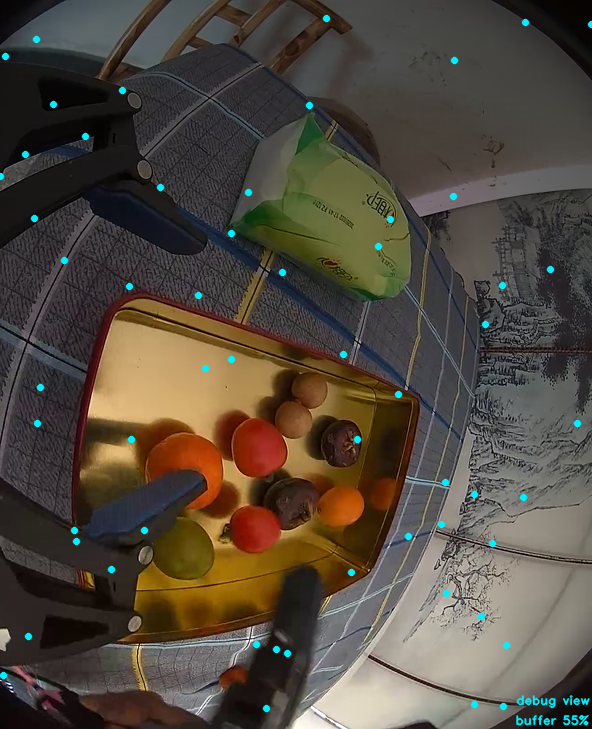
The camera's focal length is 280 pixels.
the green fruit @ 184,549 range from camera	4.5 inches
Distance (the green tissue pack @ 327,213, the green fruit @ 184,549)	7.7 inches
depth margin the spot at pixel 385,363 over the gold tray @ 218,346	4.4 inches
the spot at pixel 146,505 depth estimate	2.9 inches
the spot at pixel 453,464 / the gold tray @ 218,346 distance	21.6 inches
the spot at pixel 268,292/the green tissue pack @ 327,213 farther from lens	the spot at pixel 268,292
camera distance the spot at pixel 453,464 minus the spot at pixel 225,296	12.3 inches
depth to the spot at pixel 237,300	6.6 inches
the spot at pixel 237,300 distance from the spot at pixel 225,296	0.3 inches
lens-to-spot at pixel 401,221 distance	6.6 inches
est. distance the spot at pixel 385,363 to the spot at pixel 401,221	5.7 inches
